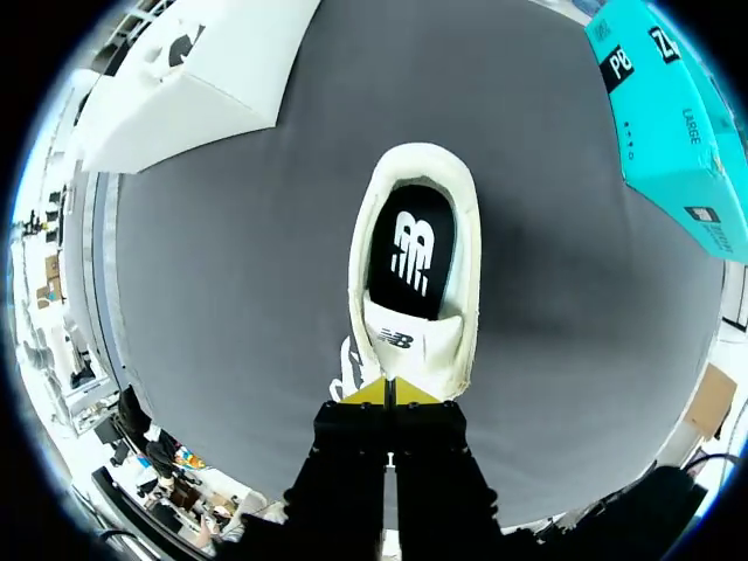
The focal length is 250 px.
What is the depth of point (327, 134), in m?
0.197
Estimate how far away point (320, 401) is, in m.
0.259
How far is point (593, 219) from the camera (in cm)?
18.5
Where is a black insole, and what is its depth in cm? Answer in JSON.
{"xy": [414, 228], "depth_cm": 17.2}
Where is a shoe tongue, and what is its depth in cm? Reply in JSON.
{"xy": [411, 345], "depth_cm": 12.4}
